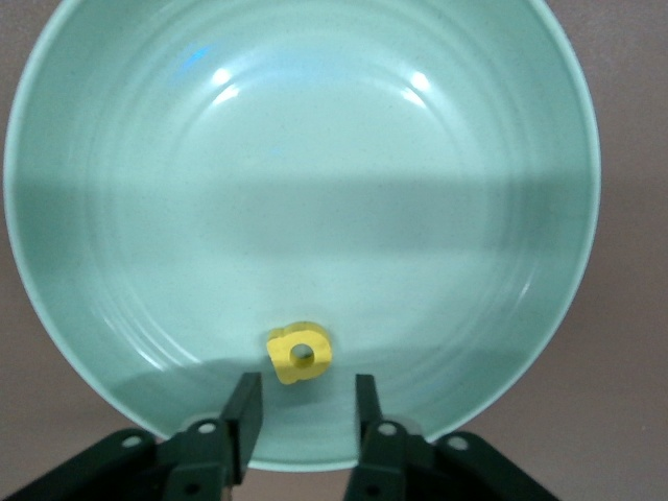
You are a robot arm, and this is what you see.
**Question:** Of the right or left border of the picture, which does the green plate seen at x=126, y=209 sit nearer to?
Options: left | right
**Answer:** left

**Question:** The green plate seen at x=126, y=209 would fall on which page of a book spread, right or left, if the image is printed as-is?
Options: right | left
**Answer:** left

